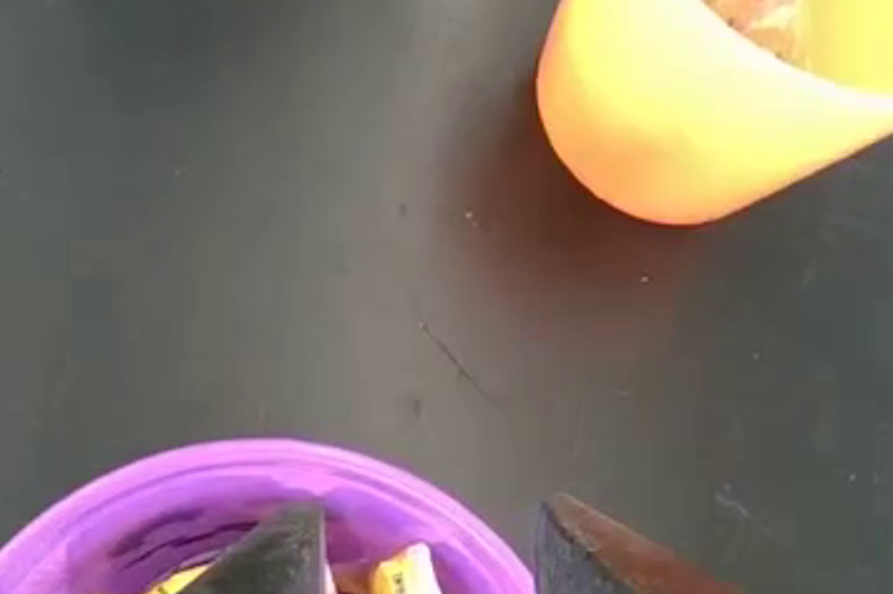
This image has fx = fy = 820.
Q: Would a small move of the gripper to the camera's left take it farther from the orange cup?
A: yes
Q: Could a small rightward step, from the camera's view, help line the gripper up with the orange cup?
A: yes
